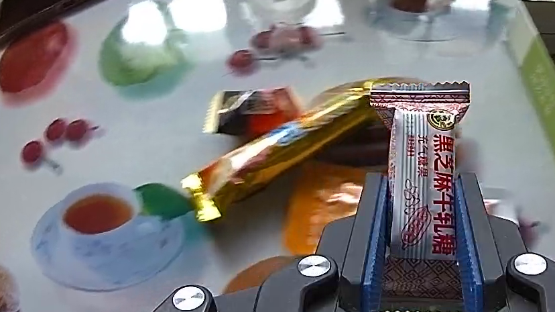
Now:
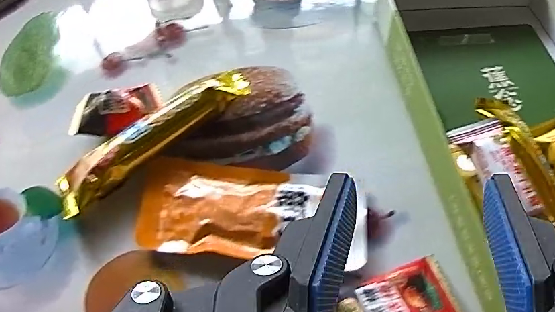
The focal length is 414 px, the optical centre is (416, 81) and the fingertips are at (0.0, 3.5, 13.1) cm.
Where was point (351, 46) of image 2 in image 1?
[486, 63]
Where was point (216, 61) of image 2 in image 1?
[356, 68]
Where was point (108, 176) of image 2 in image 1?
[254, 178]
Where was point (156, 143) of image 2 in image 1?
[307, 147]
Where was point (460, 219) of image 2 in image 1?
out of view
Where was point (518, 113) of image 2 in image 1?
out of view
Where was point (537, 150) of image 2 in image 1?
out of view
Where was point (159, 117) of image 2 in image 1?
[314, 121]
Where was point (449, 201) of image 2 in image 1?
out of view
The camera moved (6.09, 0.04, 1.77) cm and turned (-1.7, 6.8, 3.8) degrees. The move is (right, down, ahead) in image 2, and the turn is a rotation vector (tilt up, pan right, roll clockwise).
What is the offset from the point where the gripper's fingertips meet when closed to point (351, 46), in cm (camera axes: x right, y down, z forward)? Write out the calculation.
Same point in image 1: (486, 63)
Lens distortion: small
Without the rotation = (486, 63) rotated by (1.7, -6.8, -3.8) degrees = (435, 48)
Shift in x = 435 - 351 = 84 px
Pixels from centre = 435 - 416 = 19 px
Depth = (focal length * move right - pixels from centre * move ahead) / shift = (414 * 6.09 - 19 * 1.77) / 84 = (2521.26 - 33.63) / 84 = 2487.63 / 84 = 29.6 cm
Right of the camera = (x - centre x) * depth / focal length = (351 - 416) * 29.6 / 414 = -4.6 cm
Down from the camera = (y - centre y) * depth / focal length = (46 - 81) * 29.6 / 414 = -2.5 cm
From the fingertips = (right, down, depth) - fingertips = (-4.6, -2.5, 29.6) - (0.0, 3.5, 13.1) = (-4.6, -6.0, 16.5) cm
Between the fingers? no
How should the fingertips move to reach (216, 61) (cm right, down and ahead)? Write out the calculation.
Same point in image 1: (356, 68)
Lens distortion: too large to triangulate
Estimated depth ~ 25.7 cm
Right of the camera ~ -13.5 cm
Down from the camera ~ -1.4 cm
From the fingertips = (right, down, depth) - fingertips = (-13.5, -1.4, 25.7) - (0.0, 3.5, 13.1) = (-13.5, -4.9, 12.6) cm
Between the fingers? no
